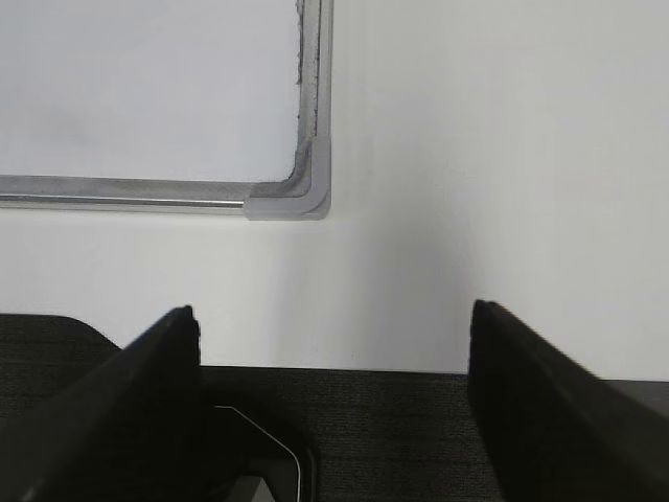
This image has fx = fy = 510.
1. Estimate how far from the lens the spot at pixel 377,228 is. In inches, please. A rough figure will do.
12 inches
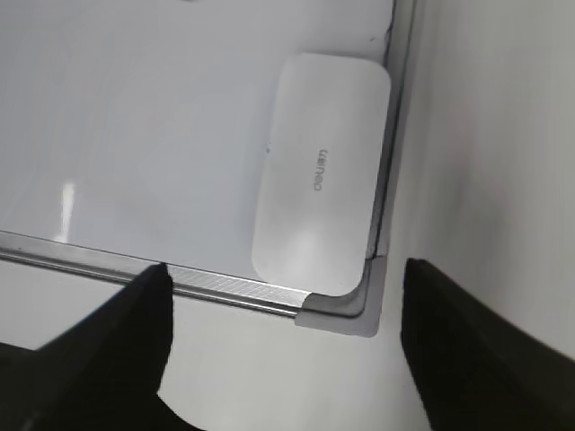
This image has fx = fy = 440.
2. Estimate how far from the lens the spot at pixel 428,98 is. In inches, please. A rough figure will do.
10 inches
